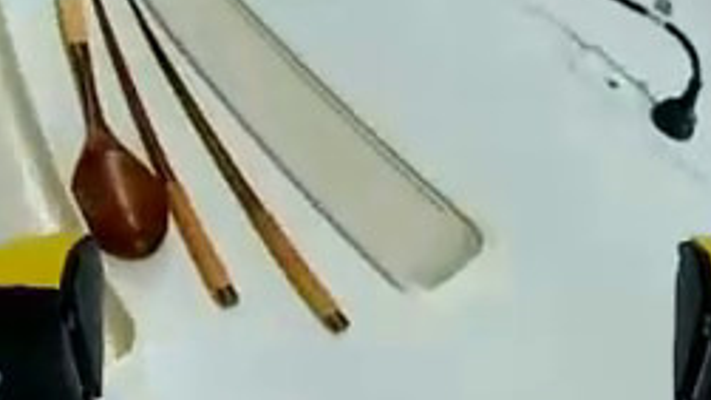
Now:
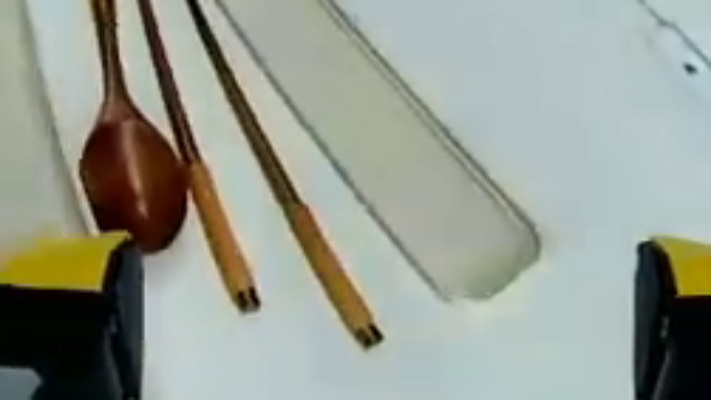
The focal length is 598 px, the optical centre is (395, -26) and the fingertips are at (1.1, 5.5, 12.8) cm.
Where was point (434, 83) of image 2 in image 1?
[379, 109]
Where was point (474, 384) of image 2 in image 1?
[434, 363]
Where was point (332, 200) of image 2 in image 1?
[294, 210]
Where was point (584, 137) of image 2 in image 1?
[518, 148]
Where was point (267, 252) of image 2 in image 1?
[240, 255]
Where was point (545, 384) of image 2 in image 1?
[499, 362]
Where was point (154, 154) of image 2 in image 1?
[137, 176]
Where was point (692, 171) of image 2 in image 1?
[622, 173]
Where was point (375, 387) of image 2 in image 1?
[344, 367]
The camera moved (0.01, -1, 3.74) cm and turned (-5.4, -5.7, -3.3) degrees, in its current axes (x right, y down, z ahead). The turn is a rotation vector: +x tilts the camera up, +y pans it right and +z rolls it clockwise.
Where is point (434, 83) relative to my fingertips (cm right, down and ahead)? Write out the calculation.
Match in image 1: (379, 109)
Lens distortion: small
Without the rotation = (379, 109) rotated by (5.4, 5.7, 3.3) degrees = (432, 52)
Parallax in y = 52 − 83 = -31 px
Pixels from centre = 52 − (-26) = 78 px
Depth = (focal length × move down − pixels from centre × move ahead) / parallax = (598 × (-1) − 78 × 3.74) / (-31) = (-598 − 291.72) / (-31) = -889.72 / (-31) = 28.7 cm
Right of the camera = (x − centre x) × depth / focal length = (434 − 395) × 28.7 / 598 = 1.9 cm
Down from the camera = (y − centre y) × depth / focal length = (83 − (-26)) × 28.7 / 598 = 5.2 cm
Offset = (right, down, depth) − fingertips = (1.9, 5.2, 28.7) − (1.1, 5.5, 12.8) = (0.8, -0.3, 15.9) cm
Between the fingers? no
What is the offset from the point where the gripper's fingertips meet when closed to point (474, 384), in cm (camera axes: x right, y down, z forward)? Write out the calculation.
Match in image 1: (434, 363)
Lens distortion: too large to triangulate
Depth by eye ≈ 17.5 cm
Right of the camera ≈ 2.8 cm
Down from the camera ≈ 14.6 cm
Offset = (right, down, depth) − fingertips = (2.8, 14.6, 17.5) − (1.1, 5.5, 12.8) = (1.7, 9.1, 4.7) cm
Between the fingers? no
